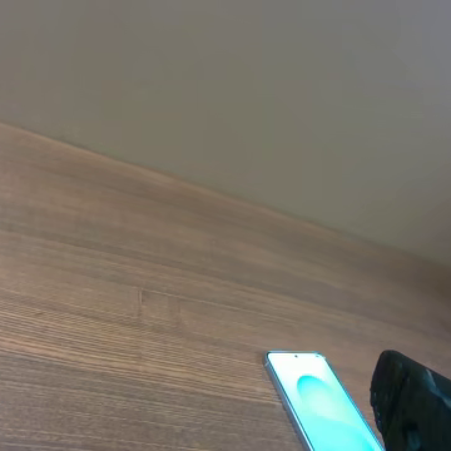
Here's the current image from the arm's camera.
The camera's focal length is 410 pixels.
Along where the gripper points, the separation between its tips and the phone at (330, 425) is 15 cm.
To be in line with the phone at (330, 425), the fingertips should slide 12 cm to the right.
Going by the hand-eye camera, the hand must shift toward the phone at (330, 425) down.
